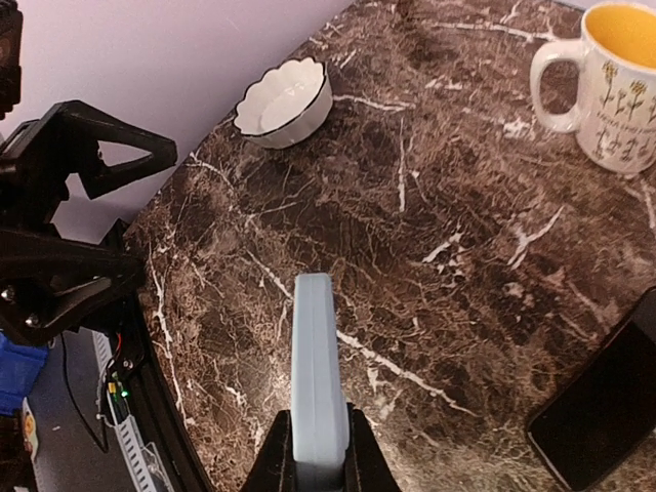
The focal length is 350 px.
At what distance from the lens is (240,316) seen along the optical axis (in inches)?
13.96

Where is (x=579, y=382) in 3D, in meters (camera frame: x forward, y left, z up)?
(0.181, -0.177, -0.092)

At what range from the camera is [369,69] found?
41.8cm

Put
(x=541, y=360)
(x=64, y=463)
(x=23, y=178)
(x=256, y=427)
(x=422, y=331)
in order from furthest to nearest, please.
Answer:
(x=64, y=463) > (x=256, y=427) > (x=422, y=331) > (x=541, y=360) > (x=23, y=178)

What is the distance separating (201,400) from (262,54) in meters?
0.549

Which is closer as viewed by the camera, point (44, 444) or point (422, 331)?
point (422, 331)

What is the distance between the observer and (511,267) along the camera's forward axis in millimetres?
247

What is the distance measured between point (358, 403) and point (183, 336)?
22.5 centimetres

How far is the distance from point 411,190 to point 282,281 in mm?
153

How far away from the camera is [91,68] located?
409mm

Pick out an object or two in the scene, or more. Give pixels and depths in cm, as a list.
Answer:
- case (316,359): 8.6 cm
- white bowl (282,97): 45.6 cm

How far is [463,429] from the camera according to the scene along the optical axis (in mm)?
216

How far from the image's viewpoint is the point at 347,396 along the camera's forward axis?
0.269 meters

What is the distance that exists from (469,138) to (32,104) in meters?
0.597

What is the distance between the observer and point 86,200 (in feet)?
1.734

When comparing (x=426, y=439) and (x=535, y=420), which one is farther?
(x=426, y=439)

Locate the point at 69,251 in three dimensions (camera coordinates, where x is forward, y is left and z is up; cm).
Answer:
(11.3, 9.7, -0.2)

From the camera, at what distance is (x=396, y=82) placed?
38.6 centimetres
